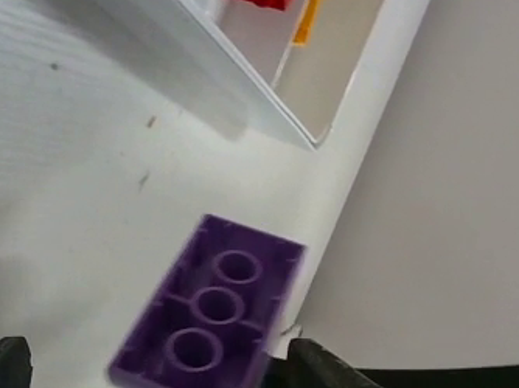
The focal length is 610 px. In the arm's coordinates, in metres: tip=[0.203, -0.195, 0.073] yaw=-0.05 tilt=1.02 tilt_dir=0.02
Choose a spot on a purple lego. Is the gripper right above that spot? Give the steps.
Purple lego: at (191, 360)
Going straight down, the gripper lands at: (165, 349)
Gap right in the image ≈ 0.004 m
Gap up in the image ≈ -0.007 m
Image right, in the arm's axes = (cos(yaw), sin(yaw)) = (cos(-0.05), sin(-0.05)) = (0.999, -0.050)
Image up, in the arm's axes = (-sin(yaw), cos(yaw)) = (0.050, 0.999)
Move = gap right × image right + gap up × image up = 0.004 × (0.999, -0.050) + (-0.007) × (0.050, 0.999) = (0.004, -0.007) m
New position = tip + move = (0.203, -0.195) + (0.004, -0.007) = (0.207, -0.202) m
Distance to move = √(0.004² + (-0.007)²) = 0.008 m
Lined up (within 0.02 m)? 0.008 < 0.02, so yes
